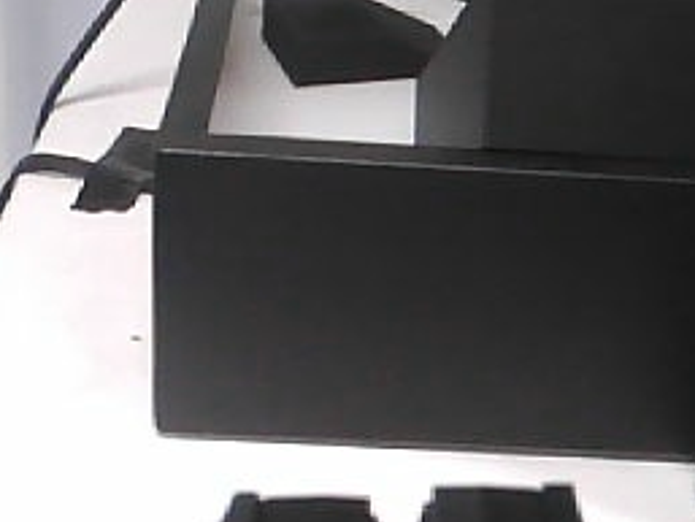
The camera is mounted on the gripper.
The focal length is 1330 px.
For this image, determine the depth of point (501, 201). Roughly is fine. Tell me briefly.

The depth is 28 cm.

Camera-to-point (298, 323) range? Roughly is fine. Tell me briefly.

Roughly 29 cm from the viewpoint.

What's the camera depth reading for point (169, 317)? Roughly is fine. Tell me briefly.

Point (169, 317) sits about 29 cm away.

At what distance from the camera does point (269, 520) appear? Roughly is fine. Tell me briefly.

It's about 11 cm away.

Which has the larger depth value, point (236, 79) or point (288, 152)? Tell me briefly.

Point (236, 79) is further.

distance camera point (344, 388)
Roughly is fine. Tell me briefly.

Somewhere near 30 cm.

